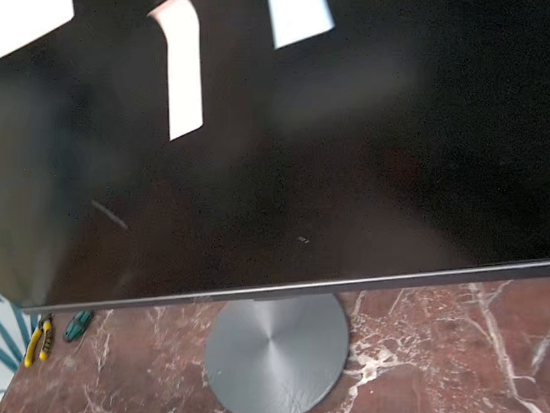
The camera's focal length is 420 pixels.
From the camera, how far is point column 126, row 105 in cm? About 26.3 cm.
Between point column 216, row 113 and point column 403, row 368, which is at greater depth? Point column 403, row 368.
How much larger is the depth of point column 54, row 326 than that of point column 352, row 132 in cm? About 50.9 cm.
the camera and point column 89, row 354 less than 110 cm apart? Yes.
